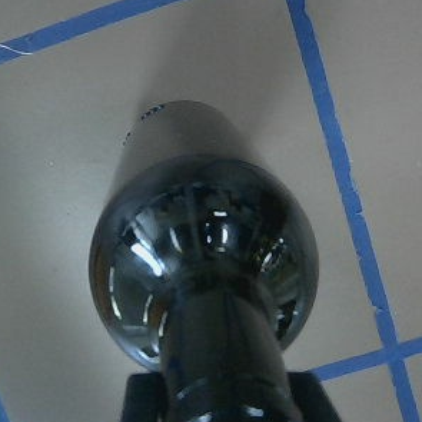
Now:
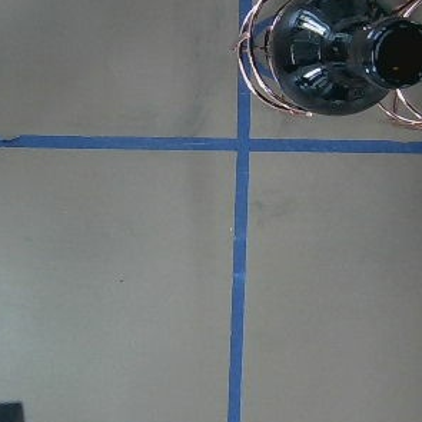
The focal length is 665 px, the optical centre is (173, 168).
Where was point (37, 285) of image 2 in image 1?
out of view
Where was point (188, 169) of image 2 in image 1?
out of view
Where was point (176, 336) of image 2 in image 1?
out of view
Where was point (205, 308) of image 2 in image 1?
out of view
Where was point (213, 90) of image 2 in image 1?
out of view
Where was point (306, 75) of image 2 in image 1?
out of view
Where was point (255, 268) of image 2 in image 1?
out of view
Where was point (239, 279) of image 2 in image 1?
out of view
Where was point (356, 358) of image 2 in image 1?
out of view
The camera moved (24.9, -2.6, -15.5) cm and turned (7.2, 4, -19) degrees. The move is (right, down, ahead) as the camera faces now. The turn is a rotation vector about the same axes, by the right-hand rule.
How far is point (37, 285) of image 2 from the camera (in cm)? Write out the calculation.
In image 1: out of view, so can't triangulate
Estimated depth ≈ 52.7 cm
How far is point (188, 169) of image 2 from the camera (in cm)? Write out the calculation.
In image 1: out of view, so can't triangulate
Estimated depth ≈ 51.9 cm
